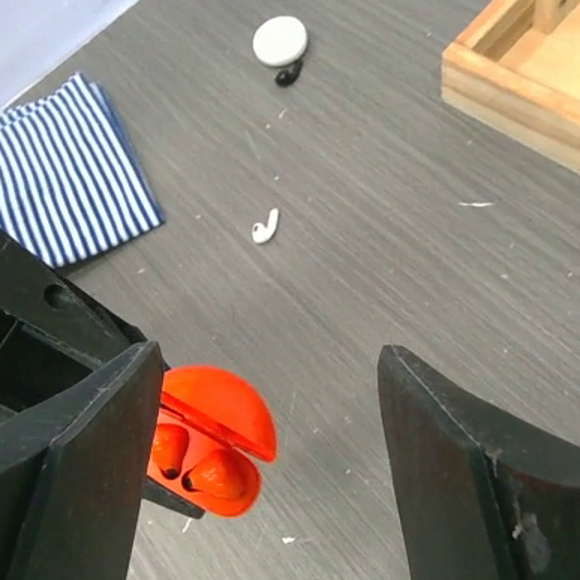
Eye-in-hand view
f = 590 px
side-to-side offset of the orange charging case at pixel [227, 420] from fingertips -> That's 13 mm left.
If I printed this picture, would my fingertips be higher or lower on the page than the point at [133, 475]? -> In the picture, the fingertips appear higher than the point at [133, 475].
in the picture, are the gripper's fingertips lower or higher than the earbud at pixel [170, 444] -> The gripper's fingertips are higher in the picture.
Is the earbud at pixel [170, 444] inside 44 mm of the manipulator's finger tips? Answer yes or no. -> No.
